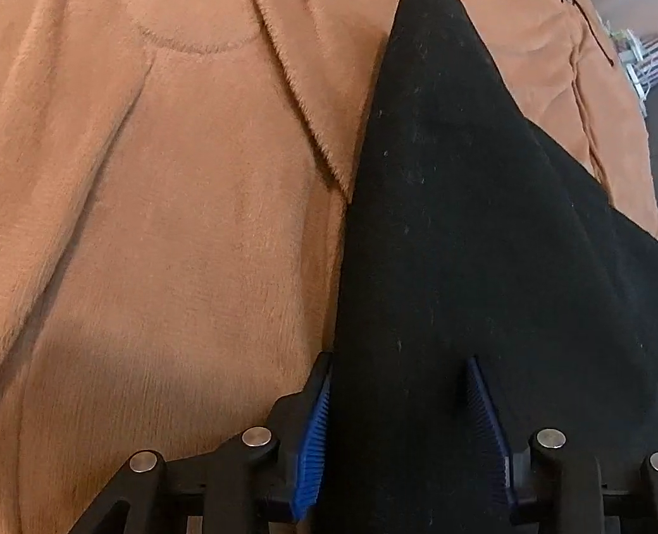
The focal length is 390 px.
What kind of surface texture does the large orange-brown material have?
It has a soft, fuzzy texture like fleece or plush.

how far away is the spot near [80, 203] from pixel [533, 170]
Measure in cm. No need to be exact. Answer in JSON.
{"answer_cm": 16}

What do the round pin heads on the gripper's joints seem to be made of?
They seem to be made of metal.

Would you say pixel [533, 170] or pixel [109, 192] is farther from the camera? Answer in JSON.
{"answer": "pixel [533, 170]"}

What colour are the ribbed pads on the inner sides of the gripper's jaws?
The ribbed pads are blue.

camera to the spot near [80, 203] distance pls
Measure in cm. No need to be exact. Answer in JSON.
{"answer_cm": 8}

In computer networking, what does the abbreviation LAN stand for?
Local area network

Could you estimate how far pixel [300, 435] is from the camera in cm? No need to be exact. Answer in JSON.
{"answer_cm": 8}

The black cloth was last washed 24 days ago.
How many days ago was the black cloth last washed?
24 days ago

